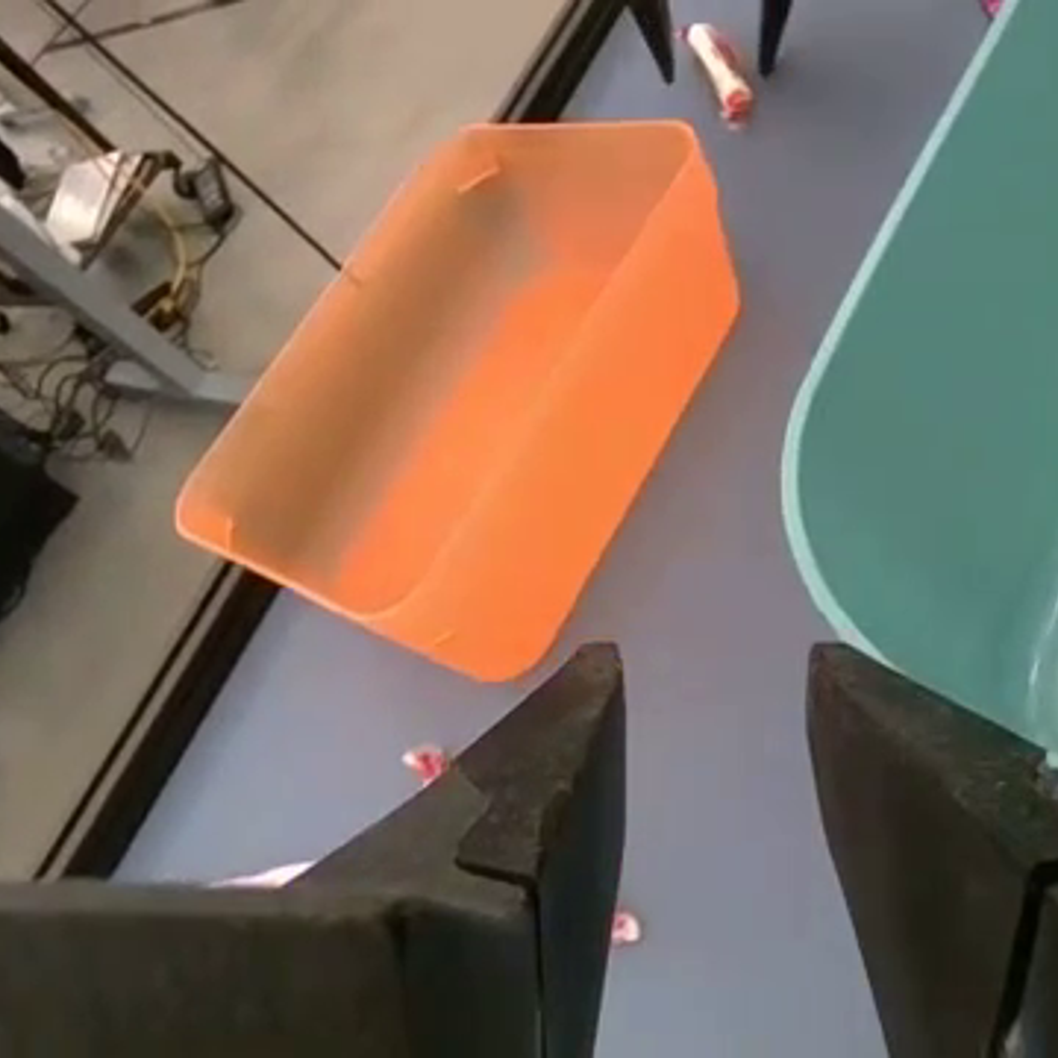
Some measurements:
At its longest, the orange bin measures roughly nineteen centimetres.
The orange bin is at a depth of thirty-seven centimetres.
